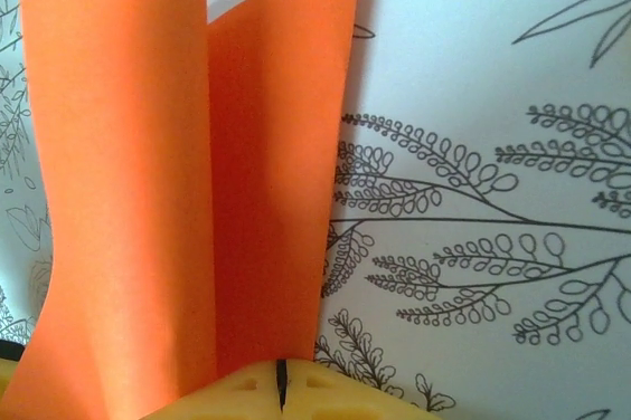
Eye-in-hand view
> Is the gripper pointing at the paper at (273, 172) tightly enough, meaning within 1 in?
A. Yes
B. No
B
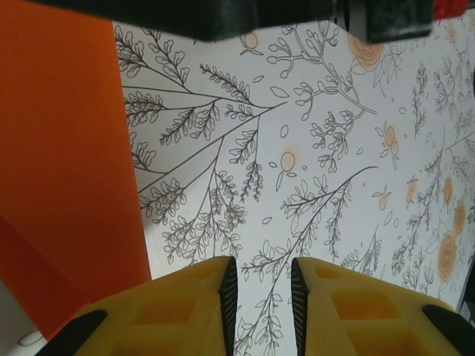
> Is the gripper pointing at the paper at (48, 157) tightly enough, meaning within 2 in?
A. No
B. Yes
A
